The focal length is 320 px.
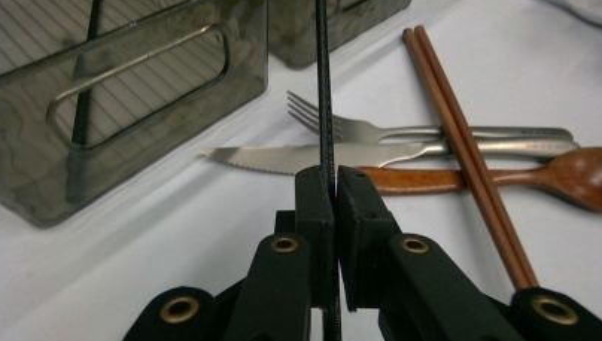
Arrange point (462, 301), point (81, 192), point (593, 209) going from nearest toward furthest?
point (462, 301) → point (81, 192) → point (593, 209)

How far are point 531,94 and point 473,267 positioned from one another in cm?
15.6

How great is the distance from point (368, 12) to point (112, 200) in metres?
0.22

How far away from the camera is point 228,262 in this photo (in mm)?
152

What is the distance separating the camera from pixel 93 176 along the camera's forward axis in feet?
0.50

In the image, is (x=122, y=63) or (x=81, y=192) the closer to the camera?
(x=122, y=63)

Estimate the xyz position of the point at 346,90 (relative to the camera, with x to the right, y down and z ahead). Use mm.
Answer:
(31, -56, 224)

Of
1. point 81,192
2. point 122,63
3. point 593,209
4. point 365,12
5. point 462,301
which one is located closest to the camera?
point 462,301

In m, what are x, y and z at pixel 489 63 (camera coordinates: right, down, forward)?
(0.150, -0.085, 0.256)

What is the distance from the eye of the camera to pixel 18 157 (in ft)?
0.39

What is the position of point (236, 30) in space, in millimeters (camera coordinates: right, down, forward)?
(-32, -70, 161)

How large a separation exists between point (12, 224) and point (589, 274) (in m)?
0.29

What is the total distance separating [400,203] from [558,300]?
12.0 cm

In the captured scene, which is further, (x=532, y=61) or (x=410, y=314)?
(x=532, y=61)

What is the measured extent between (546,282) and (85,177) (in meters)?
0.23

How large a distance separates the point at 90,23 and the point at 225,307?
0.880 ft

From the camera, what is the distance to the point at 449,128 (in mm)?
192

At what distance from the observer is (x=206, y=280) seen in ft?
0.48

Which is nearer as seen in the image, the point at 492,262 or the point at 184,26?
the point at 184,26

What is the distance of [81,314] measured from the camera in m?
0.14

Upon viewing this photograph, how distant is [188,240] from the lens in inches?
6.18

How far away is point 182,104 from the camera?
0.17 meters

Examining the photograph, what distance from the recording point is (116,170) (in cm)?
16.0
